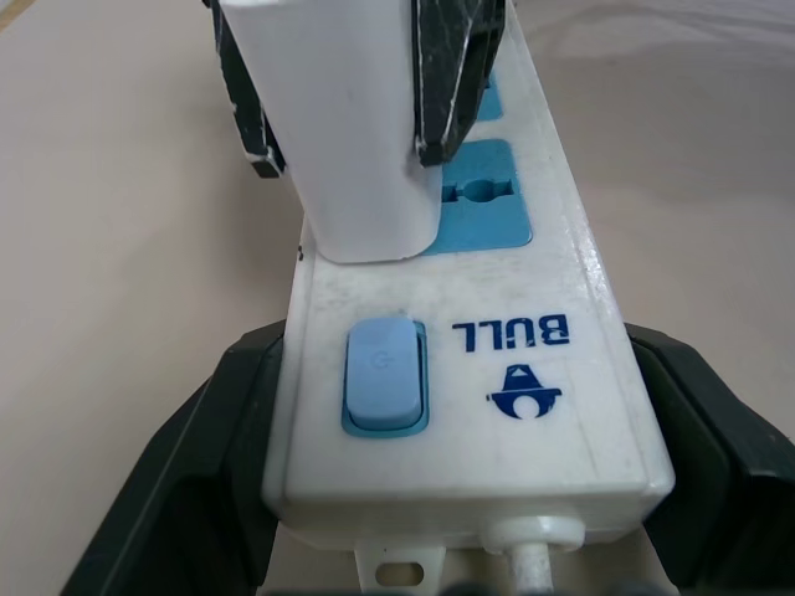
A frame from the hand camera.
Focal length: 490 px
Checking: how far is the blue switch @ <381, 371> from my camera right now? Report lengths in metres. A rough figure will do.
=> 0.07 m
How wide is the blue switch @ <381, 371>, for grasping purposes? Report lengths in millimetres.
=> 13 mm
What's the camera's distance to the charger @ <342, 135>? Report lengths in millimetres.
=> 71 mm
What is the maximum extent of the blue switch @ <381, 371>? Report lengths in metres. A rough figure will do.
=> 0.02 m
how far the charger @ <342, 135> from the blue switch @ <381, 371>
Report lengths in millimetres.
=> 35 mm
